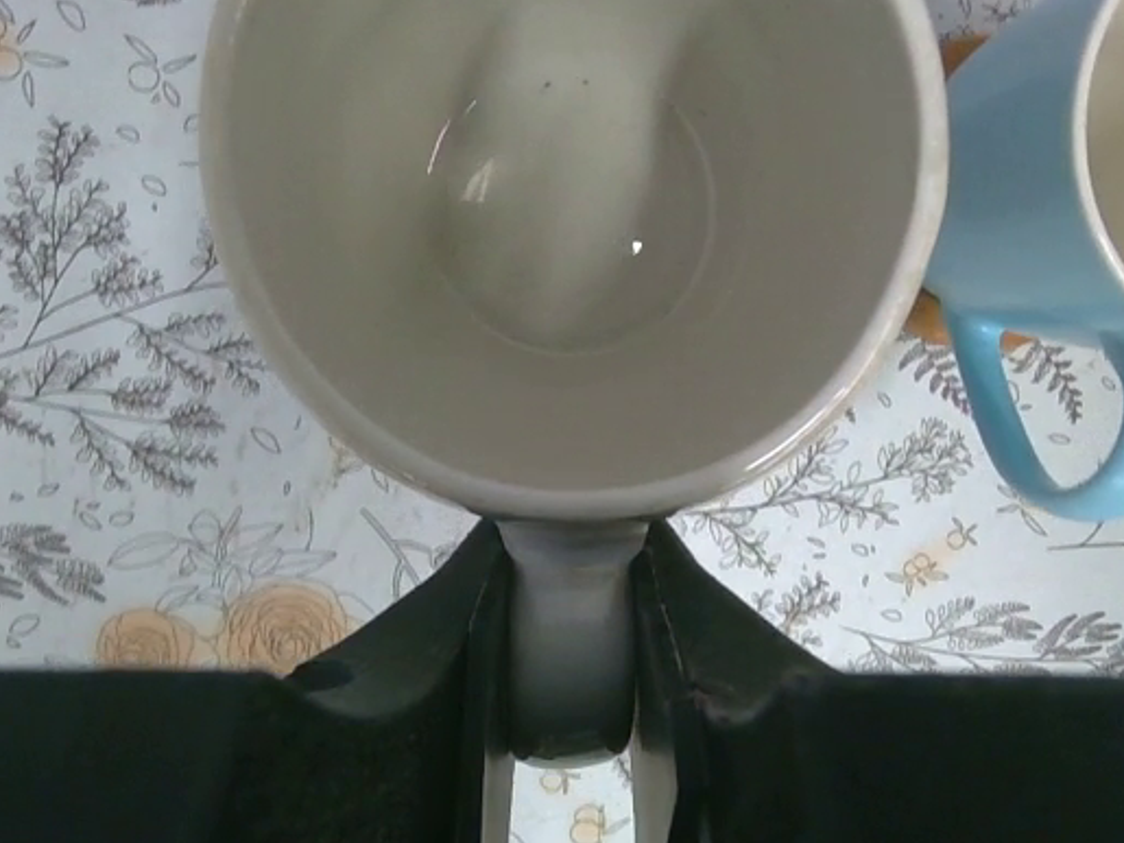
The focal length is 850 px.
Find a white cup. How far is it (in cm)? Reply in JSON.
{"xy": [655, 88], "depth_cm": 13.3}
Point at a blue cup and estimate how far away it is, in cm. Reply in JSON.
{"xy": [1053, 180], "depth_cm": 14.6}
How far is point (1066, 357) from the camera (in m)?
0.258
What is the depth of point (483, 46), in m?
0.125
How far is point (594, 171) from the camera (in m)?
0.138
